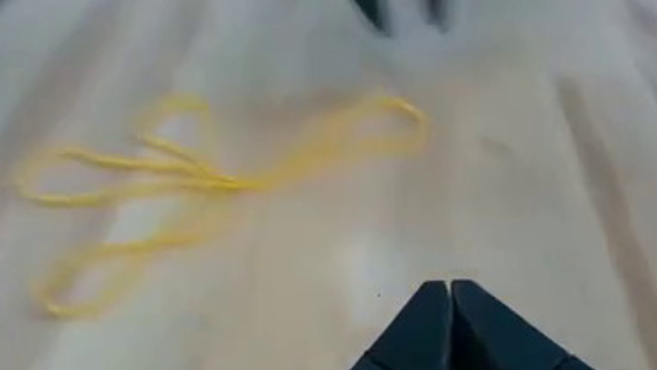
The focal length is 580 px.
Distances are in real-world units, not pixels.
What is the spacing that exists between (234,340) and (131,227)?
0.068m

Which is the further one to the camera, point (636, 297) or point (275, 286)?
point (275, 286)

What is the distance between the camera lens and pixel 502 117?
250 millimetres

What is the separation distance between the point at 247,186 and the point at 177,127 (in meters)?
0.055

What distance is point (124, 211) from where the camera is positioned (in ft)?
0.775

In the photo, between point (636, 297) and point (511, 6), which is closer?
point (636, 297)

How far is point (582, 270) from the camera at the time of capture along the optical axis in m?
0.185

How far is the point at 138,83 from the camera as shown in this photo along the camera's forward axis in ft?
1.008

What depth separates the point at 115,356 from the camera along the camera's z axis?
0.640 feet

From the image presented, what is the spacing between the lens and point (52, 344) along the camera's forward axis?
203mm

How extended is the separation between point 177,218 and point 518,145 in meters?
0.137

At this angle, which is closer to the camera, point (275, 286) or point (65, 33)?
point (275, 286)

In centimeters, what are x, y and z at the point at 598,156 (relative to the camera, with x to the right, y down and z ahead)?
(10.8, -1.2, 22.4)

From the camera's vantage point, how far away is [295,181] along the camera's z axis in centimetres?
23.8

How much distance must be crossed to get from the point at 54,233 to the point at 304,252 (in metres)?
0.095

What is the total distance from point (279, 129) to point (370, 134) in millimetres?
40

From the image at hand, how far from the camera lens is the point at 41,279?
221mm

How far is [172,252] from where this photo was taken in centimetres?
22.3

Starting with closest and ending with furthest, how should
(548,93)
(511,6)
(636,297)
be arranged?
(636,297)
(548,93)
(511,6)

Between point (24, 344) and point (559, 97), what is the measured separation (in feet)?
0.752

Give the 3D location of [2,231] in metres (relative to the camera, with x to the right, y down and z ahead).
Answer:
(-0.121, 0.018, 0.237)

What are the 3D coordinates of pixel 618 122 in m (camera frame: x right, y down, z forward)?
(0.123, -0.027, 0.237)

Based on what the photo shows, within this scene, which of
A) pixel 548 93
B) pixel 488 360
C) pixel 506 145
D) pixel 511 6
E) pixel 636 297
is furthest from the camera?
pixel 511 6
